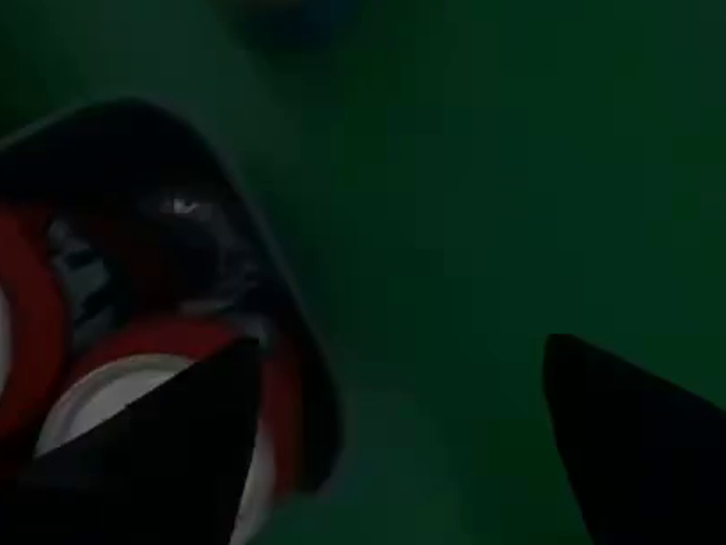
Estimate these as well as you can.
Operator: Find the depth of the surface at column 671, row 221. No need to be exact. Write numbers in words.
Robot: two hundred seventy millimetres
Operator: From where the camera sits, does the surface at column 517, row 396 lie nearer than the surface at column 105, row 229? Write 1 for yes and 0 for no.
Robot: 0
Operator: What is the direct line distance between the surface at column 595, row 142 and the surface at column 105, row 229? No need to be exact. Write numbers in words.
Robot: two hundred eleven millimetres
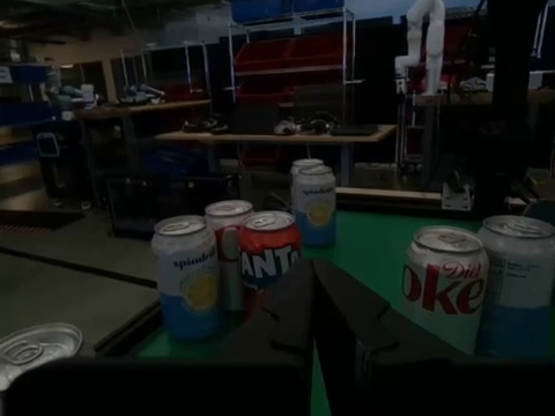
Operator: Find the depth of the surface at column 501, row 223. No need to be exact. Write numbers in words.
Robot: three hundred thirty-one millimetres
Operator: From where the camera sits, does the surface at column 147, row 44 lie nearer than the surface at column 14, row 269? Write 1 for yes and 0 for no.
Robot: 0
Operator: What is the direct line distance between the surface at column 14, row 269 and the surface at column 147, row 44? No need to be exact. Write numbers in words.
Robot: three thousand one hundred sixty-six millimetres
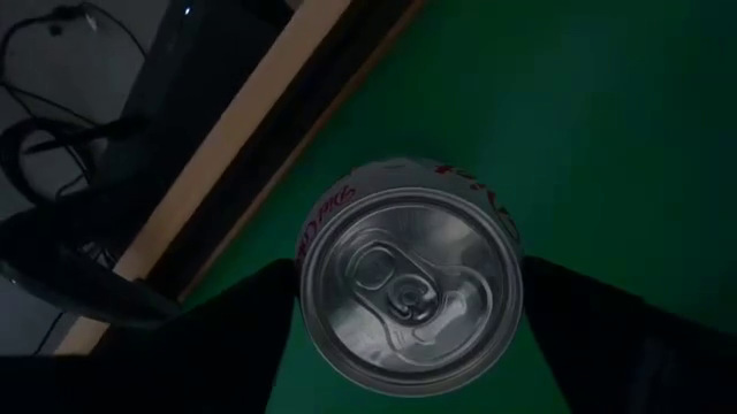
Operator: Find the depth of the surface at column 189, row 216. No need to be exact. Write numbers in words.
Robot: one hundred eighty-six millimetres
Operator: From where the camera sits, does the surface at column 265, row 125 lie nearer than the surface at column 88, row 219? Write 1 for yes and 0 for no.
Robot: 1
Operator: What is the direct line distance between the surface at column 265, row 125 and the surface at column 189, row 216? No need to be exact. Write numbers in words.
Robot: sixty-one millimetres
